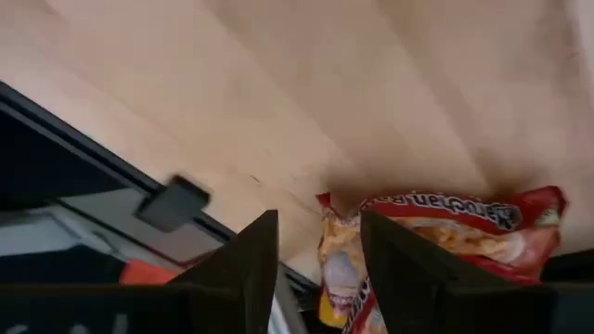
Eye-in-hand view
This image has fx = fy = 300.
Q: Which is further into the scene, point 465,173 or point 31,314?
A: point 465,173
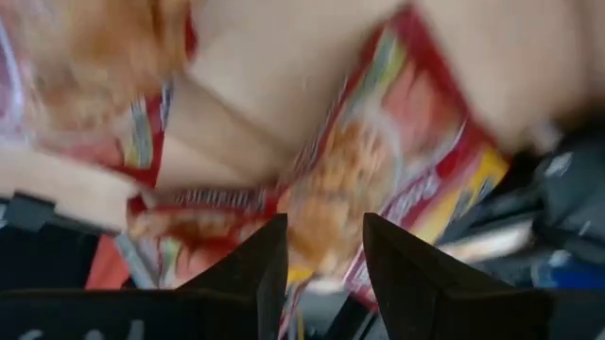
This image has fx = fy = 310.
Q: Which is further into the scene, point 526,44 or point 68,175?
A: point 68,175
